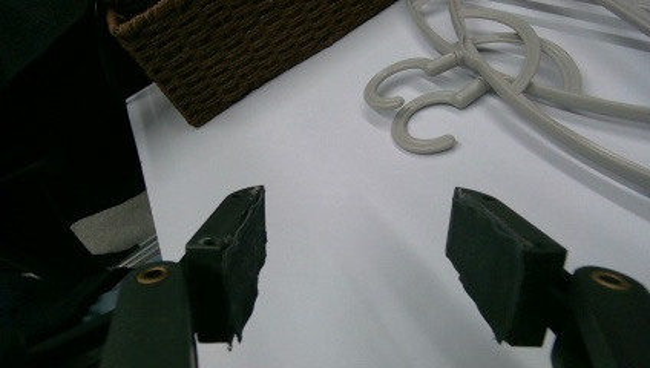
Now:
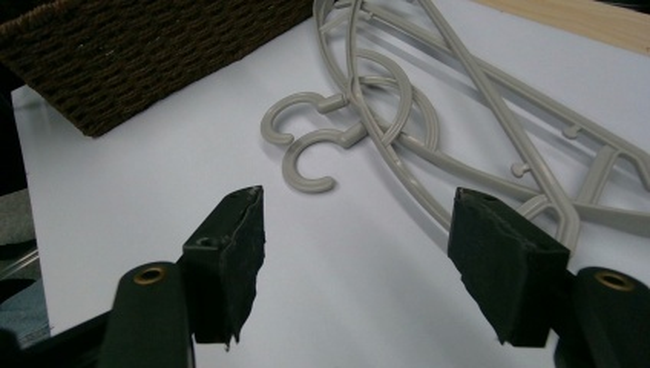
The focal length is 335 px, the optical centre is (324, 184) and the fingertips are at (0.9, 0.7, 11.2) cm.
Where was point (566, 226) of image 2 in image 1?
out of view
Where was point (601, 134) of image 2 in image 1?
out of view
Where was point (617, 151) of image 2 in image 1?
out of view
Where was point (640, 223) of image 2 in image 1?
out of view
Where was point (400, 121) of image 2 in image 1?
[529, 71]
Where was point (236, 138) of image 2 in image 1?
[336, 112]
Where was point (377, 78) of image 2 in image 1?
[491, 37]
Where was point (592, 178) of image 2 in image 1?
out of view
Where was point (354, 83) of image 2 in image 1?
[467, 41]
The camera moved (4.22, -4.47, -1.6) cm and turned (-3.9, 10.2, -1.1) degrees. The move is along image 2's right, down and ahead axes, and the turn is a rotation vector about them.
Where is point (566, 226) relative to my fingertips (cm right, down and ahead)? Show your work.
In image 1: out of view, so can't triangulate
Depth ≈ 19.8 cm
Right of the camera ≈ 14.5 cm
Down from the camera ≈ 2.5 cm
From the fingertips = (right, down, depth) - fingertips = (14.5, 2.5, 19.8) - (0.9, 0.7, 11.2) = (13.6, 1.8, 8.6) cm
Would closing now pinch that exact spot? no
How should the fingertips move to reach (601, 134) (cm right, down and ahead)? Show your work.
In image 1: out of view, so can't triangulate
Depth ≈ 22.1 cm
Right of the camera ≈ 18.5 cm
Down from the camera ≈ -3.3 cm
From the fingertips = (right, down, depth) - fingertips = (18.5, -3.3, 22.1) - (0.9, 0.7, 11.2) = (17.6, -4.0, 10.9) cm
Would closing now pinch that exact spot? no
